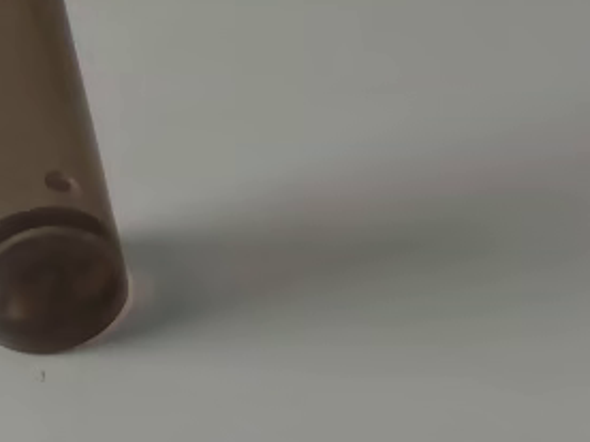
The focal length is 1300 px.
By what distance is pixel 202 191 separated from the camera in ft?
1.847

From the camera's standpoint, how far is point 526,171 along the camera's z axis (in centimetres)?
56.3

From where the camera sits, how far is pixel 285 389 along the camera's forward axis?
0.476 meters

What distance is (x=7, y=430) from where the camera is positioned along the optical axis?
466 millimetres

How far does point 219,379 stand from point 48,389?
6.3cm

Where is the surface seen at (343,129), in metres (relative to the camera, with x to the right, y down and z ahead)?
(0.022, -0.041, 0.592)

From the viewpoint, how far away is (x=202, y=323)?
0.503 metres

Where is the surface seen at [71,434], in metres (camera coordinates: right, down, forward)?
(-0.080, 0.077, 0.464)

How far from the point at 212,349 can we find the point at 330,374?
4.7 centimetres

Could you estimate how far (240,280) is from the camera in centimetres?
52.0

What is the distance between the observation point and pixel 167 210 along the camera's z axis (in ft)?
1.818

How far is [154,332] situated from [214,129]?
0.129 meters

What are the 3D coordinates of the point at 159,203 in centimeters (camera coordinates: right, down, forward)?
(-5.8, -0.7, 55.7)

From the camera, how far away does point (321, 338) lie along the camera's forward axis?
49.5 centimetres

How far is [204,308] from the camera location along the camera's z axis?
0.508 m

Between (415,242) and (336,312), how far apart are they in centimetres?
5.2

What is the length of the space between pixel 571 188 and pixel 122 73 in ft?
0.730

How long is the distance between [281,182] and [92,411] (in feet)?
0.472
